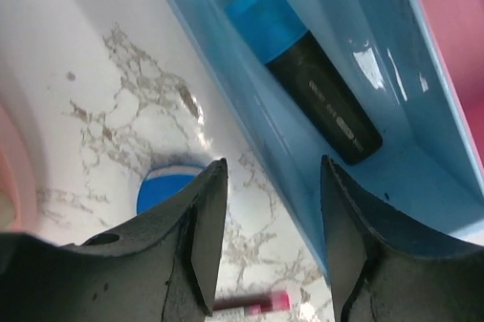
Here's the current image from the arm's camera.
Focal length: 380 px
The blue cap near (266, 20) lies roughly 0.071 m from the fingertips.
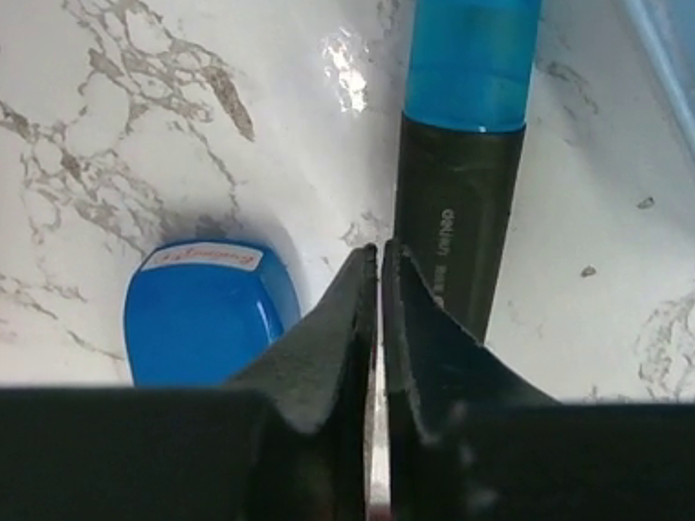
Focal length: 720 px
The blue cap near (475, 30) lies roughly 0.051 m from the fingertips.
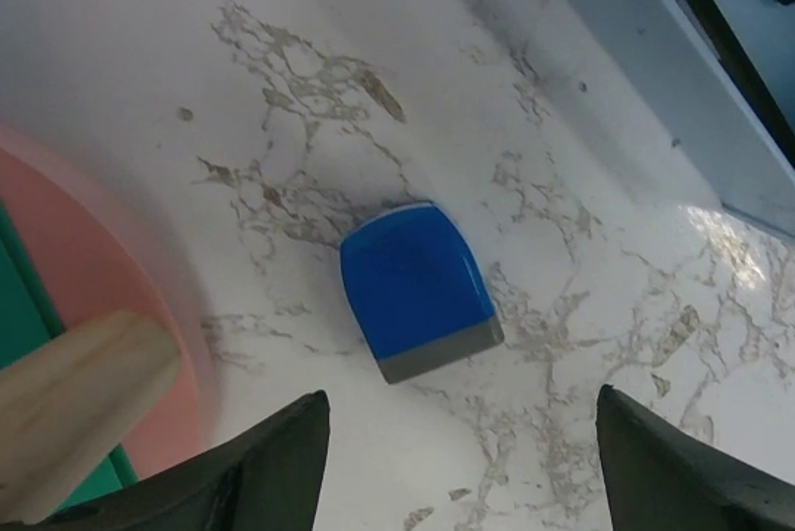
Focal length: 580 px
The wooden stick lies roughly 0.090 m from the fingertips.
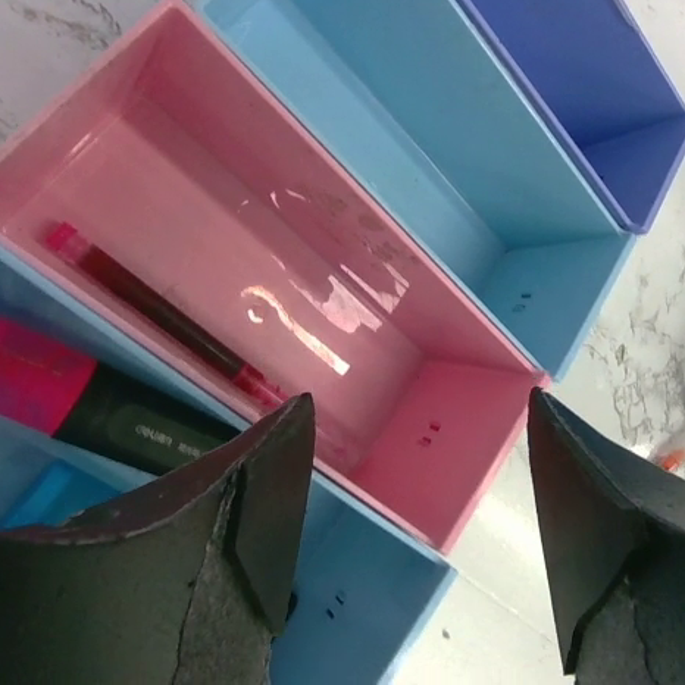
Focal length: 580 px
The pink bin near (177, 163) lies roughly 0.134 m from the fingertips.
